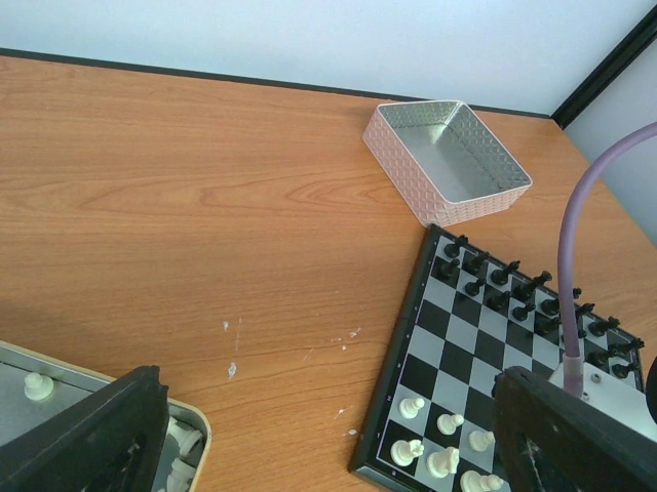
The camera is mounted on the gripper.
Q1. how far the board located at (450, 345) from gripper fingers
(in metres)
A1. 0.314 m.

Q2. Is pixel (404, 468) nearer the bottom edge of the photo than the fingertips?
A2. Yes.

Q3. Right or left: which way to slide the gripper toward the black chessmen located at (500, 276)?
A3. Right!

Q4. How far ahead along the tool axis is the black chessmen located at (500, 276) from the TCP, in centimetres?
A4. Still 32.1 cm.

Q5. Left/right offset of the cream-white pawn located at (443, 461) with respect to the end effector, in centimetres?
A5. It's 8.6 cm to the right.

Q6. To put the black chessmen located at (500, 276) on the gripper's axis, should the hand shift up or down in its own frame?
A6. Shift down.

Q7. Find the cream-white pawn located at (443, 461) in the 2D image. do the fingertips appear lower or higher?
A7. In the 2D image, the fingertips appear higher than the cream-white pawn located at (443, 461).

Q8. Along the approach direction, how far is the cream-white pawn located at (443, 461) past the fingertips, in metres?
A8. Roughly 0.133 m.

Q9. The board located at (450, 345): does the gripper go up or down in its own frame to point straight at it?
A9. It's down in the gripper's frame.

